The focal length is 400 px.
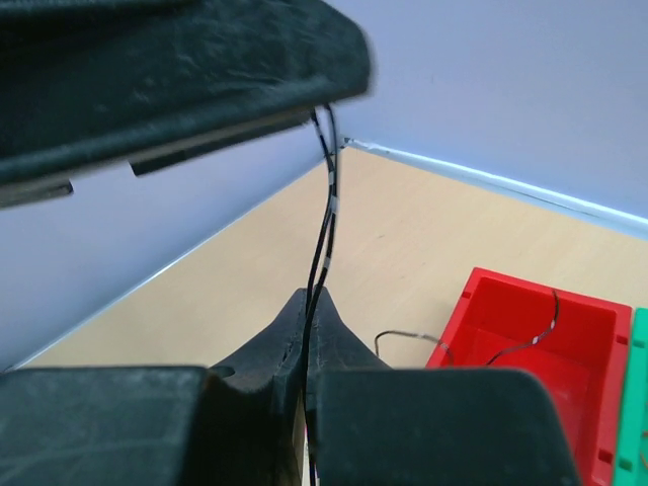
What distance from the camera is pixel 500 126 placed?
52.5 centimetres

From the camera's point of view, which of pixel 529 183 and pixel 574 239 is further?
pixel 529 183

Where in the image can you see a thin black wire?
[331, 192]

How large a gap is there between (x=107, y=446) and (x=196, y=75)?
6.0 cm

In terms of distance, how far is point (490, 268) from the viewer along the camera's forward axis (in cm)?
45.1

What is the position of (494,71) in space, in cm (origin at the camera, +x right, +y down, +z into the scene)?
(20.7, -21.4, 48.8)

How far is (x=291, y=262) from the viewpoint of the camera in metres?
0.53

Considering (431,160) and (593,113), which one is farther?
(431,160)

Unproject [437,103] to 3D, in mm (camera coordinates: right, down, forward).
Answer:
(162, -205, 577)

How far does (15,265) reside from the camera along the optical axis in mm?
504

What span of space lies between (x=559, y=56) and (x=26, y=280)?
27.44 inches

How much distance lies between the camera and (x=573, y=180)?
0.50 m

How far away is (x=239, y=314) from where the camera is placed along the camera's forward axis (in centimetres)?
48.0

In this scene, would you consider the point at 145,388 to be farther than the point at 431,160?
No

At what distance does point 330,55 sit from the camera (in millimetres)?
76

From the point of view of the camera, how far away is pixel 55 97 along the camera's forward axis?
63mm

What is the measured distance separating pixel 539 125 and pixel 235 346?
0.45 meters

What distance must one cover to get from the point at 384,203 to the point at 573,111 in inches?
10.01
